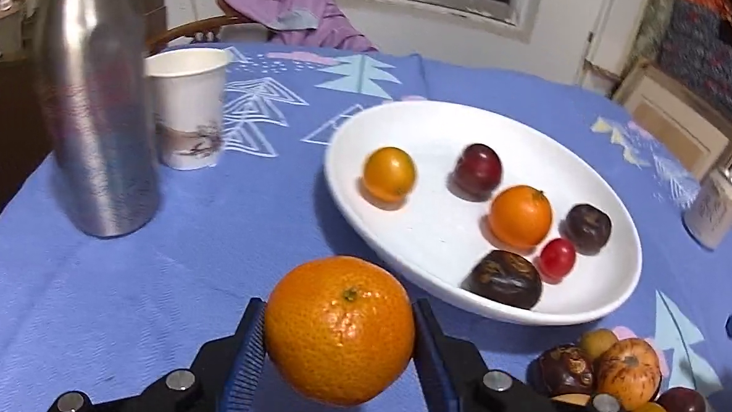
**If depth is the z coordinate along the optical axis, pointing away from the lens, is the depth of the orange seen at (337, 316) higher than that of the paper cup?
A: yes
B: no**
B

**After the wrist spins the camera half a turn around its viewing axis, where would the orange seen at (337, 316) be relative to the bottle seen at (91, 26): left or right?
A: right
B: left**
B

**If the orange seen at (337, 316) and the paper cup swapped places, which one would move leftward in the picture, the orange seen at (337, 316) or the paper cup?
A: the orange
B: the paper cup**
A

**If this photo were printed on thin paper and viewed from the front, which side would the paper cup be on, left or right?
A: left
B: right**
A

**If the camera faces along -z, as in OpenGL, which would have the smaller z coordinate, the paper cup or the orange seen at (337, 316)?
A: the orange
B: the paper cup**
B

